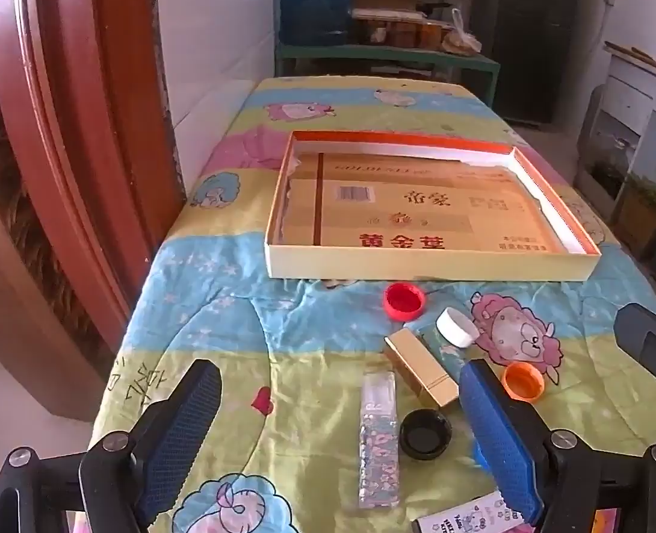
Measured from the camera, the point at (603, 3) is 139.4 centimeters away.
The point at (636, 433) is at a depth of 17.9 centimeters.
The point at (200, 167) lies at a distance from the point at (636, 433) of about 52.4 centimeters.
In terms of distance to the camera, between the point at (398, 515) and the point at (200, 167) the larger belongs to the point at (200, 167).
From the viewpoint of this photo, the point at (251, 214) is 36.0 centimeters away.
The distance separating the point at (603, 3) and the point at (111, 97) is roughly 269.1 centimeters.
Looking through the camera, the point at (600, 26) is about 150.5 centimeters away.
